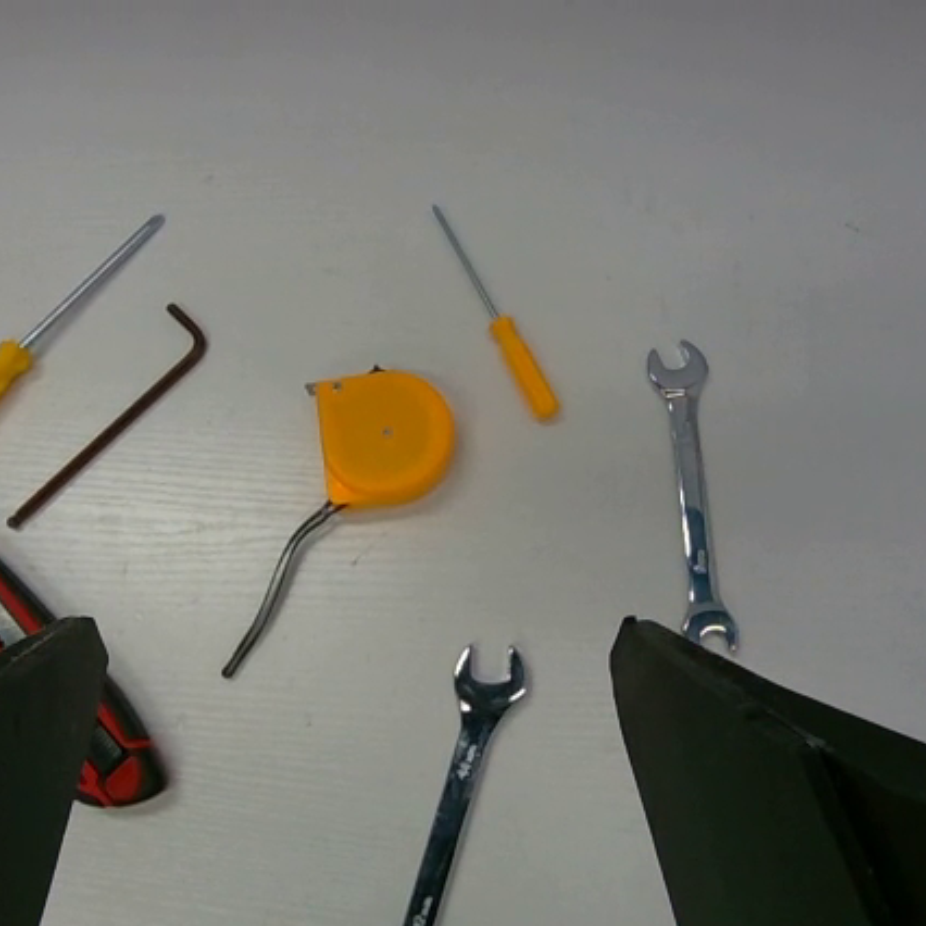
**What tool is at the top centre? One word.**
Screwdriver

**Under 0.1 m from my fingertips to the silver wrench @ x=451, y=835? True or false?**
False

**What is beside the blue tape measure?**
The tape measure is orange, not blue.

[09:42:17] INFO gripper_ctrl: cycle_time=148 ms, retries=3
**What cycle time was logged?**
It was 148 ms.

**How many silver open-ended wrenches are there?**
There are two silver open-ended wrenches.

